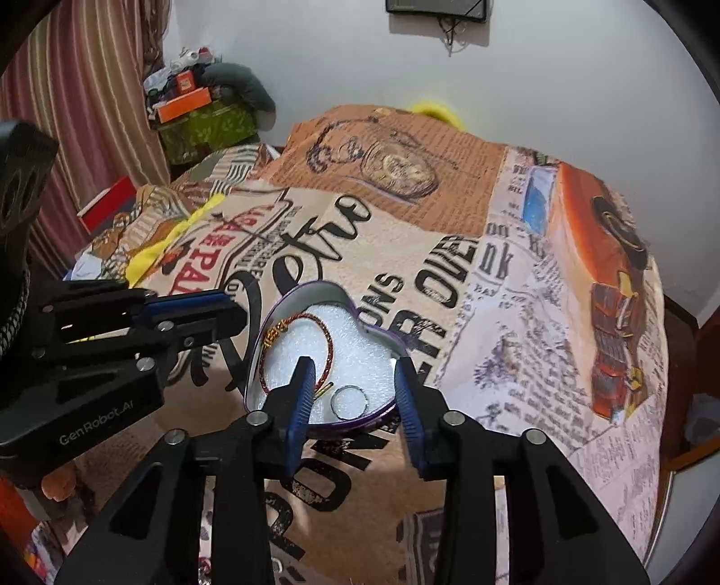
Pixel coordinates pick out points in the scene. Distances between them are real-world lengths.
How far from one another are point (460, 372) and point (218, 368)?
0.18 m

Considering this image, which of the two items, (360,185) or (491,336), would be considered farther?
(360,185)

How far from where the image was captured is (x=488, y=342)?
0.619 ft

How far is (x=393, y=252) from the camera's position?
0.868 feet

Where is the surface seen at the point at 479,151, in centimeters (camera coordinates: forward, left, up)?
(46.7, -26.5, 29.9)

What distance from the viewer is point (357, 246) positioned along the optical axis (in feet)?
0.91

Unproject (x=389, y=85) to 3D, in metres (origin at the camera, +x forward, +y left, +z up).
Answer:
(0.956, -0.171, 0.937)

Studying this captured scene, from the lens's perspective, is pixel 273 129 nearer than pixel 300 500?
No

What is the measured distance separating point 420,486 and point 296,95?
159.3cm

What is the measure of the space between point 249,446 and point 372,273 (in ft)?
0.59

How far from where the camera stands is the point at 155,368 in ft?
0.25

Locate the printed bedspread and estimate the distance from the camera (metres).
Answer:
(450, 269), 0.237 metres

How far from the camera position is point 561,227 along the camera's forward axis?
1.179ft

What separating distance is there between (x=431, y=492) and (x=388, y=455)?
1.31 inches

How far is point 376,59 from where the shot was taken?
0.88m

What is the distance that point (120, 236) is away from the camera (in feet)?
1.97

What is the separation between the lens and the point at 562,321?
0.723 feet

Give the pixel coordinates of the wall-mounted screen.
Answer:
(436, 9)

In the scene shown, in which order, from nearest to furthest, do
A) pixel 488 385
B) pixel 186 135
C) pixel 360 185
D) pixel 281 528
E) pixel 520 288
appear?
pixel 281 528
pixel 488 385
pixel 520 288
pixel 360 185
pixel 186 135
